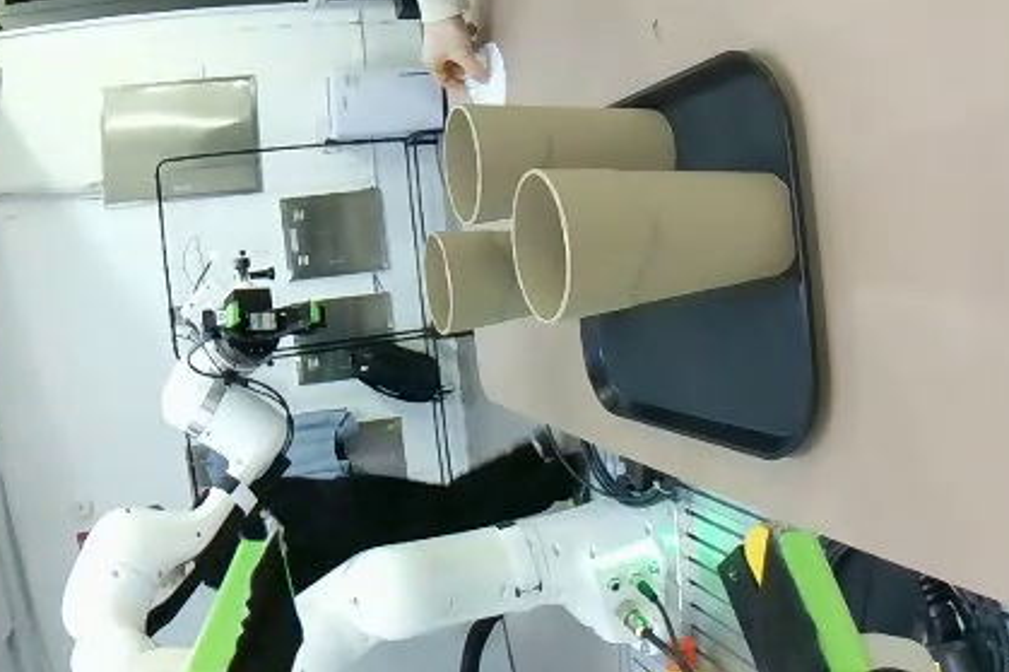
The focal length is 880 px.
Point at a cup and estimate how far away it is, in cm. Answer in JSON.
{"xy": [494, 143], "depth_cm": 57.1}
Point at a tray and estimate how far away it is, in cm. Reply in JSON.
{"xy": [721, 362], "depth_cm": 61.4}
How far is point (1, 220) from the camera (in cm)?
381.9
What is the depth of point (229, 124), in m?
4.155
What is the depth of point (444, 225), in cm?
449.9
